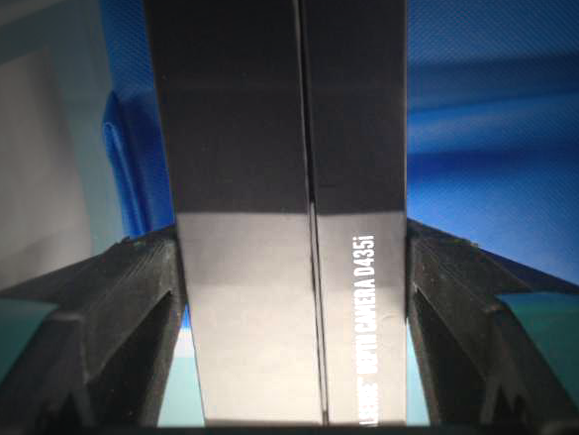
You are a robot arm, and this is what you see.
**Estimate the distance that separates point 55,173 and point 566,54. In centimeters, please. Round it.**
17cm.

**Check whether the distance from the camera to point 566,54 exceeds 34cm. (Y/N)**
N.

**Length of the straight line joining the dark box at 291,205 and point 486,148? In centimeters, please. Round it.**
12cm.

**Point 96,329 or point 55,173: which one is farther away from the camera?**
Point 55,173.

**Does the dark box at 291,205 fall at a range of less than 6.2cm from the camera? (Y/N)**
N.

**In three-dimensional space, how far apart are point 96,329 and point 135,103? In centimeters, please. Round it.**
12cm.

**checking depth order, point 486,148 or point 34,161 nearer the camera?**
Point 34,161.

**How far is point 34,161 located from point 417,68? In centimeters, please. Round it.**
13cm.

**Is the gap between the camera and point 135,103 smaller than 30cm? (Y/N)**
Y.

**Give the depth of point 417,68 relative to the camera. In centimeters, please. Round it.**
22cm.

